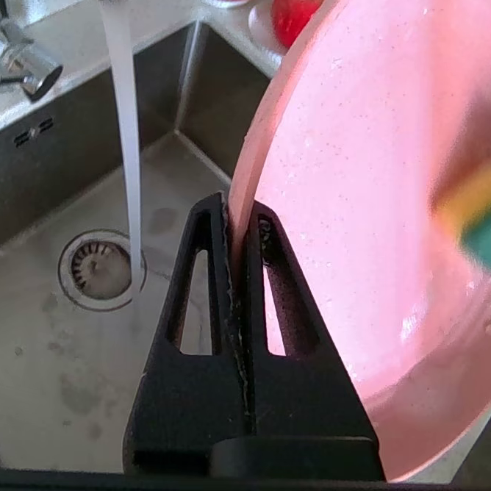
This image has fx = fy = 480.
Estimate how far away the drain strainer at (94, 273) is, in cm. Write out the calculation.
Physical span ≈ 11.3 cm
Edges: (92, 230), (96, 310)
Span in the image = √((96 - 92)² + (310 - 230)²) = 80 px
Depth = focal length · physical span / span in the image = 480 · 11.3 / 80 = 67.8 cm
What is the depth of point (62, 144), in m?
0.577
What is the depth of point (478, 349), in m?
0.225
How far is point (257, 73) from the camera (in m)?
0.594
